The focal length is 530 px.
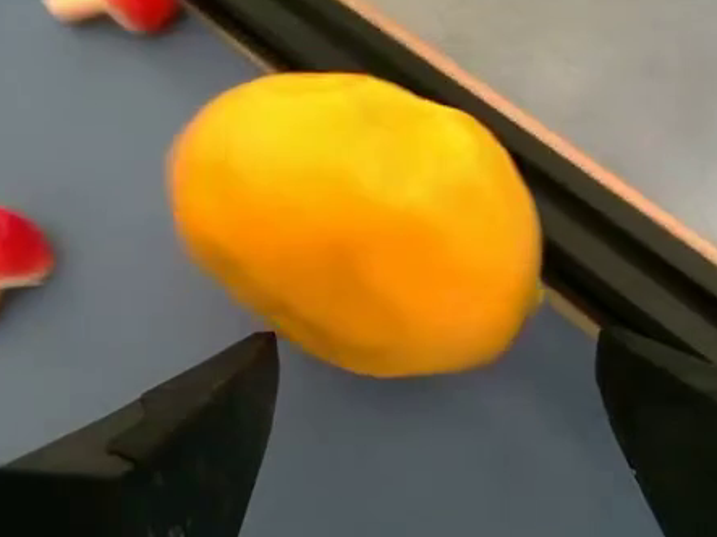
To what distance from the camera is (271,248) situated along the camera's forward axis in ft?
0.279

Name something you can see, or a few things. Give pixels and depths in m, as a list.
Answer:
- orange-yellow fruit [355, 222]: 0.080 m

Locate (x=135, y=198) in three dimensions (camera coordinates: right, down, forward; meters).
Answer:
(-0.063, -0.020, 0.150)

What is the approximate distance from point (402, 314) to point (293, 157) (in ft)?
0.098

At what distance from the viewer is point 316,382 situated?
12.8 cm

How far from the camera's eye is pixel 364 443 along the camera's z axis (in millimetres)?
122

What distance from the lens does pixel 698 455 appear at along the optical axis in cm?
7.4

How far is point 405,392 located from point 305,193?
0.207ft

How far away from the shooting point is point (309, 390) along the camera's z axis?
0.127m

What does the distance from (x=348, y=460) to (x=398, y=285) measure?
5.7 centimetres

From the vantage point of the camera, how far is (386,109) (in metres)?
0.087

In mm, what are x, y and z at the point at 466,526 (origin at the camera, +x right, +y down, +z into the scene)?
(24, 56, 114)

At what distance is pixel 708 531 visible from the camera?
0.239 feet

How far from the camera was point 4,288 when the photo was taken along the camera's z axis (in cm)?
14.5

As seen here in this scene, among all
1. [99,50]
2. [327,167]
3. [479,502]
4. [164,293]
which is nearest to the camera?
[327,167]

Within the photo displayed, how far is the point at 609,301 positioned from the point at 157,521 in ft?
0.334

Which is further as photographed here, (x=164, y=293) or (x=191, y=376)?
(x=164, y=293)

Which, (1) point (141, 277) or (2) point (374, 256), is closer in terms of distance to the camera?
(2) point (374, 256)
